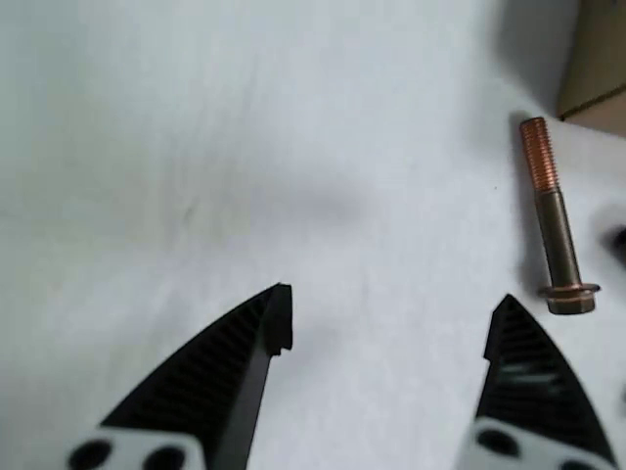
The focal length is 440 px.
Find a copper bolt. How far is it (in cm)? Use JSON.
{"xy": [554, 221], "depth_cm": 16.2}
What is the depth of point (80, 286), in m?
0.170
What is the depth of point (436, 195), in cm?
17.1
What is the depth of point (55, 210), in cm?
17.0
